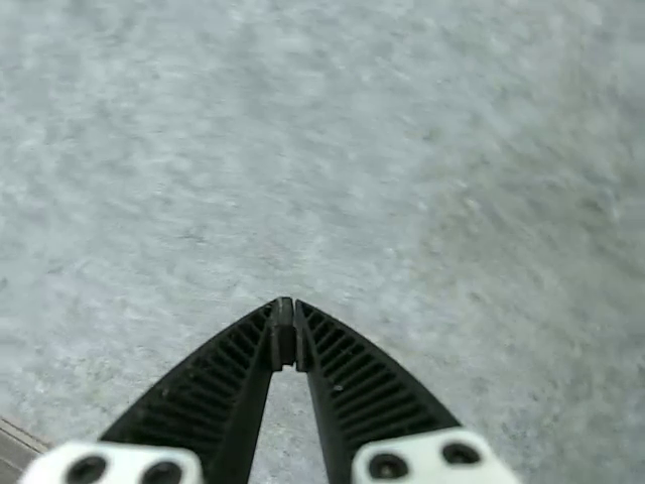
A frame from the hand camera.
> Measure how much further back pixel x=634, y=410 is relative to pixel x=167, y=112. Tell me briefly.
Pixel x=634, y=410 is 0.038 metres farther back.
> Please compute the straight-line distance between pixel x=634, y=410 and pixel x=529, y=280. Tell me briefly.
That's roughly 0.106 metres.
> How far do you reckon pixel x=195, y=175 is from pixel x=617, y=337? Tell me briefly.
My estimate is 0.243 metres.
> Please determine how far apart pixel x=40, y=26 and pixel x=167, y=112 are. Tell me briefly.
About 0.069 metres.
> how far away is pixel x=338, y=107 from the camera in this shot
Tell me briefly.
0.223 metres or so.
> Depth of pixel x=195, y=175 from the viewer? Tell me briefly.
The camera is 0.234 metres from pixel x=195, y=175.
